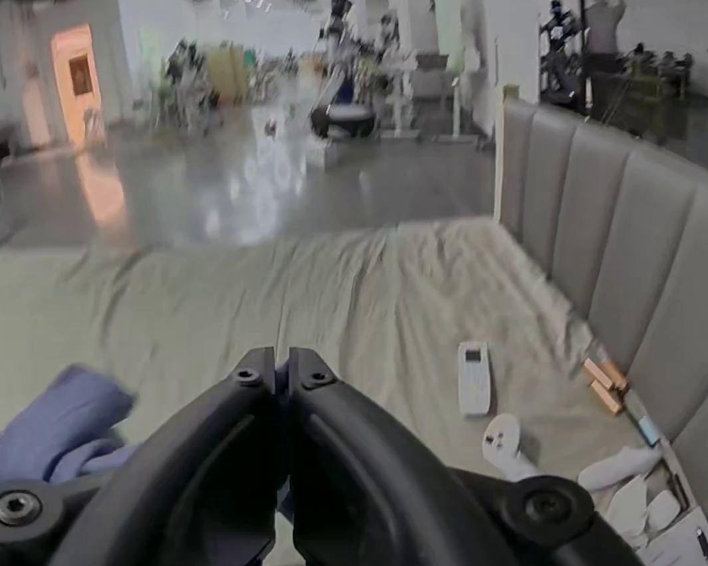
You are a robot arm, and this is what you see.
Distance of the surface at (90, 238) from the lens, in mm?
It's 2210 mm away.
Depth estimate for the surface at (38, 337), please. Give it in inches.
Looks like 27 in.
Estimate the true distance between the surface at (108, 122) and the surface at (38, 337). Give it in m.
Best guess: 7.06 m.
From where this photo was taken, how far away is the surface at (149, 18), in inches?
I'd estimate 207 in.
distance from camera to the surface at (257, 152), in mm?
It's about 3784 mm away.
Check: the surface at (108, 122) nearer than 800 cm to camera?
yes
